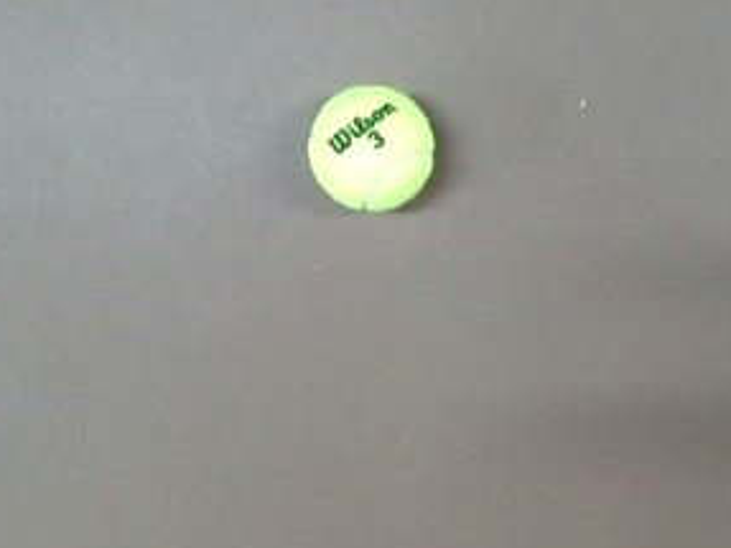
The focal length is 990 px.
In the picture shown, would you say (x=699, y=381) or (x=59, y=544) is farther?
(x=59, y=544)

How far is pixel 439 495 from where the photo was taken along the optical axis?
61.0 cm

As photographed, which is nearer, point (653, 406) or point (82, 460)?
point (653, 406)

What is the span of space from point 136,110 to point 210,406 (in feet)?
0.60

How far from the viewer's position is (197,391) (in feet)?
2.04

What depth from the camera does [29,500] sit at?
64.2 centimetres

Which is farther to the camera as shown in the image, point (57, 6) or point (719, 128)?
point (57, 6)

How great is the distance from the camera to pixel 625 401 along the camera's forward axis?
0.59 metres

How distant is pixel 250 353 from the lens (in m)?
0.61

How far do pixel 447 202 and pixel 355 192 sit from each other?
7.1 centimetres

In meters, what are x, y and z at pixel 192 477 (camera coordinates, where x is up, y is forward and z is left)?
(-0.129, 0.627, 0.108)

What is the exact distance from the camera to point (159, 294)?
24.30 inches

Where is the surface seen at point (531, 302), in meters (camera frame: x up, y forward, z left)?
(-0.017, 0.590, -0.100)

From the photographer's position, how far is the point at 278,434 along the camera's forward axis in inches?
24.32

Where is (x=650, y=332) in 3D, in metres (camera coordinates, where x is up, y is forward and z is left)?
(-0.036, 0.583, -0.173)

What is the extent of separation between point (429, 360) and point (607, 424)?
11.7 centimetres

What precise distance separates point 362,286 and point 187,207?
115 millimetres

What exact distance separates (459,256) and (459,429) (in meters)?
0.11

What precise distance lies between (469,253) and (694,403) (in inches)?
6.51

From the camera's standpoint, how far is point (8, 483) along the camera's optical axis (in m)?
0.64

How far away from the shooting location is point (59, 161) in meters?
0.62
